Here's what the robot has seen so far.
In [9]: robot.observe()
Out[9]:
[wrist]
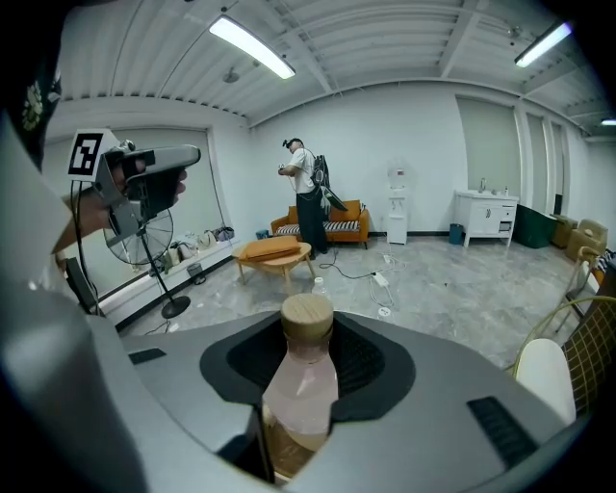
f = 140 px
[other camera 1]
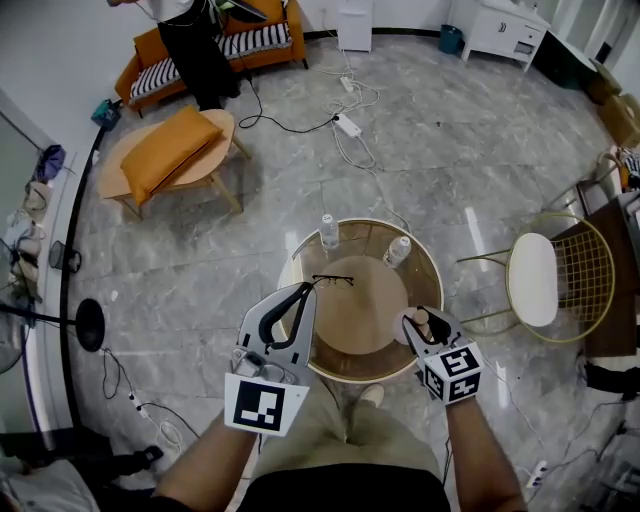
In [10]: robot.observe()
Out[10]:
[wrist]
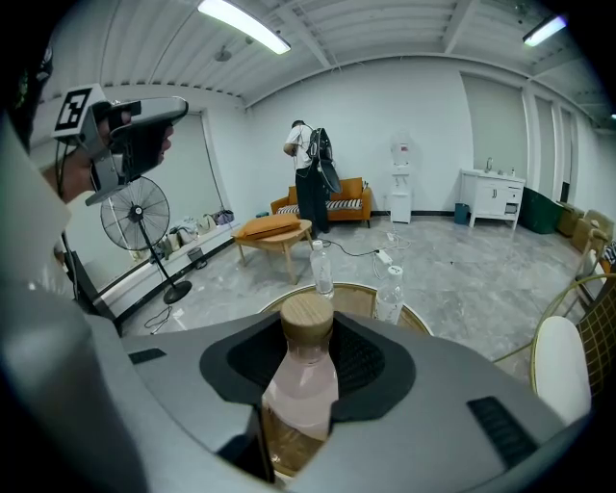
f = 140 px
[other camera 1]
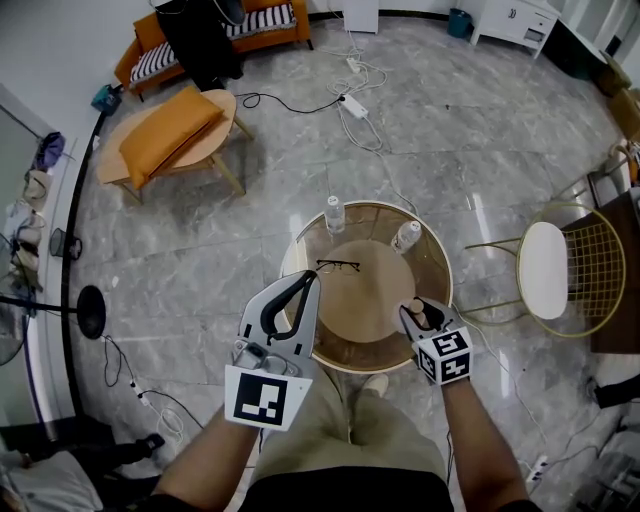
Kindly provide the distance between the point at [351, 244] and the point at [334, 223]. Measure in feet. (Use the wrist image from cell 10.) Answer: 2.7
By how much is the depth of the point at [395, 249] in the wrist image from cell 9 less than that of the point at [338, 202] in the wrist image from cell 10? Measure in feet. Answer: 1.0
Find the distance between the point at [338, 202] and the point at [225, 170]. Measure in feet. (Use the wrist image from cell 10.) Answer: 7.2
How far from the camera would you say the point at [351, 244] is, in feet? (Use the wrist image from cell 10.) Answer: 6.0
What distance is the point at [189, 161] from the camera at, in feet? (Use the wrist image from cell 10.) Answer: 6.6
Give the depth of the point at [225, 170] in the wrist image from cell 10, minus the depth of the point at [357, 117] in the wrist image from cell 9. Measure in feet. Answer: 1.3
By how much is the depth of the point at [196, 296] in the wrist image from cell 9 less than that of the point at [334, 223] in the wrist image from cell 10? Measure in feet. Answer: 2.8
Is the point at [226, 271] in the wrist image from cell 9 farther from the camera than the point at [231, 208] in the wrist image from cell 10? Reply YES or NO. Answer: NO
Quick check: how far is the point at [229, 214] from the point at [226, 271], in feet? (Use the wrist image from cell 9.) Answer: 3.7
